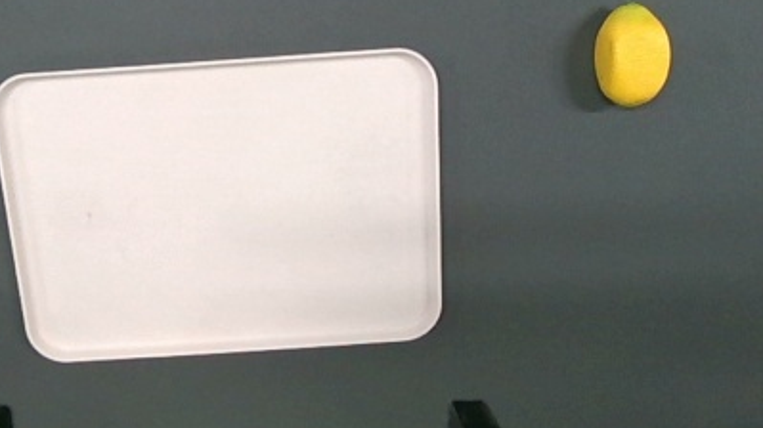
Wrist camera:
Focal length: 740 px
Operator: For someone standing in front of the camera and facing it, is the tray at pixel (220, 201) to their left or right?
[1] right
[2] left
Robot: [1]
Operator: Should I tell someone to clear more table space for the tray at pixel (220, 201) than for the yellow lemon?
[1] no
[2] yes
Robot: [2]
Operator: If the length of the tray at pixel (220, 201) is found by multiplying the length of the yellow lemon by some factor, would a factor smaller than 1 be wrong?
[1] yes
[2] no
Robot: [1]
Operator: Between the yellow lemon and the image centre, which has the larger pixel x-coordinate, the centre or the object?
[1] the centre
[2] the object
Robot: [2]
